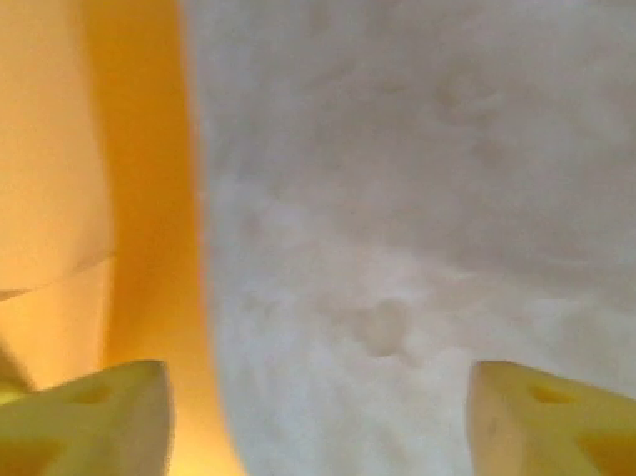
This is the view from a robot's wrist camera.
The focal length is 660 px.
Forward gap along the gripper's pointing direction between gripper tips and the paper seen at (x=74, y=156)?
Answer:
~0.088 metres
